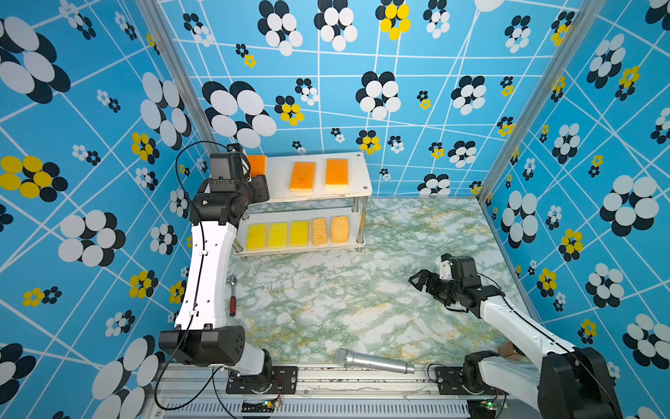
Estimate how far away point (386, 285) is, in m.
0.95
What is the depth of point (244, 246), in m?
0.97
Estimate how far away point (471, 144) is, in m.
1.04
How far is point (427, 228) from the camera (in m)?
1.11
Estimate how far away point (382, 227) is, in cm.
111.9
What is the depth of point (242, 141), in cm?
104.4
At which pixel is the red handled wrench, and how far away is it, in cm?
(232, 299), 90.5 cm
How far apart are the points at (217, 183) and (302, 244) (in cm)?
50.7
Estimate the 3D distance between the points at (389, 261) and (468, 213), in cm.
45.2
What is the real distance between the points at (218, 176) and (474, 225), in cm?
102.8
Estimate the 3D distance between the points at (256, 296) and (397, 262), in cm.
54.1
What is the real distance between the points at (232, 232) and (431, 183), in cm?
98.2
